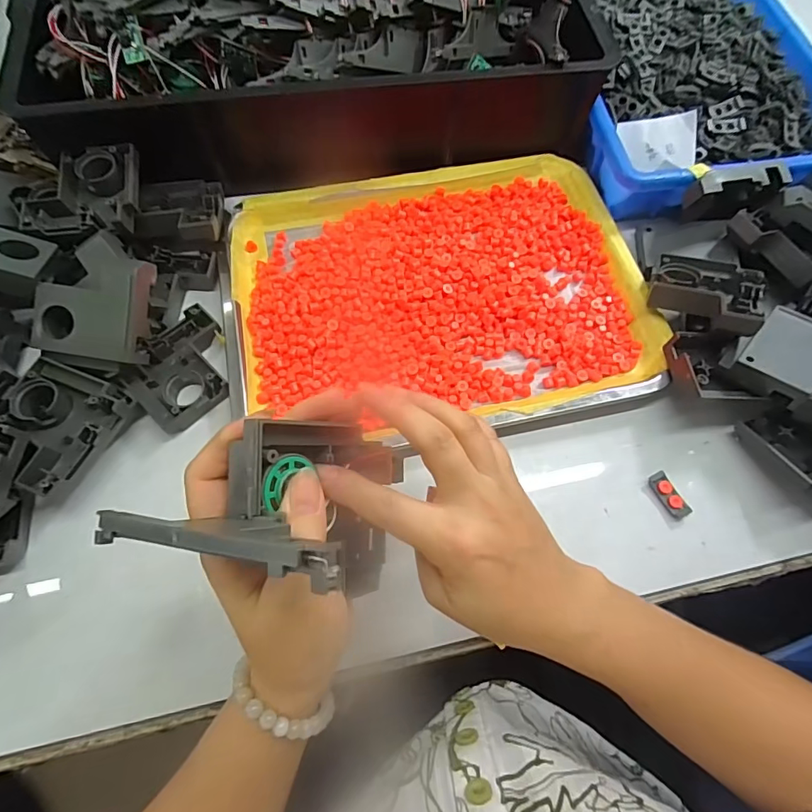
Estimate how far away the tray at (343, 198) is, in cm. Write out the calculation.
Edges: (235, 327), (640, 268)
True size ≈ 34.8 cm
Apparent size = sqrt((640 - 235)^2 + (327 - 268)^2) = 409 px
Focal length ≈ 470 px
Distance = focal length * true size / apparent size = 470 * 34.8 / 409 = 40.0 cm
